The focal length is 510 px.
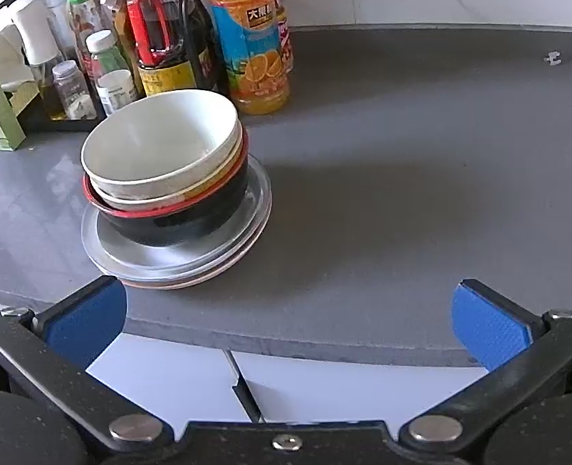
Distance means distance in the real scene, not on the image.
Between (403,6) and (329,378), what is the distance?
0.55 m

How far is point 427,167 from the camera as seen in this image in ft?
1.88

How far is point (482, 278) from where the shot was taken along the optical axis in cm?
45.7

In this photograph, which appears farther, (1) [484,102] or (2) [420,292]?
(1) [484,102]

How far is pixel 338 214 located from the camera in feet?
1.79

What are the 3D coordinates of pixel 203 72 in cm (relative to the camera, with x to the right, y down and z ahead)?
(-11.3, -21.6, 66.2)

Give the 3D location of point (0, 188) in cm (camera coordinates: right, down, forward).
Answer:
(-43.1, -5.5, 68.3)

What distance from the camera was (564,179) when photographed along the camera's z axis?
520 mm

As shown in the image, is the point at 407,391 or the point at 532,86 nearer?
the point at 407,391

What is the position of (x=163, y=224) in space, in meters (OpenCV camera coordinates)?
(-0.111, -0.005, 0.454)

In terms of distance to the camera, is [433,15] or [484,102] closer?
[484,102]

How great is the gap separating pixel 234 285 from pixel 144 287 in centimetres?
9.7

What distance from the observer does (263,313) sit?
0.47 meters

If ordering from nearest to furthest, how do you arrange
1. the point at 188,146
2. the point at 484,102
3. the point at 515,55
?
the point at 188,146 → the point at 484,102 → the point at 515,55

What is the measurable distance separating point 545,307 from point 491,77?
15.69 inches

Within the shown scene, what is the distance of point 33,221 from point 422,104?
21.53 inches

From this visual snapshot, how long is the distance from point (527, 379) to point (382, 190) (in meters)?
0.50

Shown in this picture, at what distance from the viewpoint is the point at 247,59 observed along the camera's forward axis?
0.63m

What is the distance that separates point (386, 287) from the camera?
472 mm

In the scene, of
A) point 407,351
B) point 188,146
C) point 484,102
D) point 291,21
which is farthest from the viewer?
point 291,21

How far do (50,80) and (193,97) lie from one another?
34.5cm

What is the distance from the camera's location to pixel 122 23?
647 millimetres

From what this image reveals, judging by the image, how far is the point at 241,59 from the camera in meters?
0.63
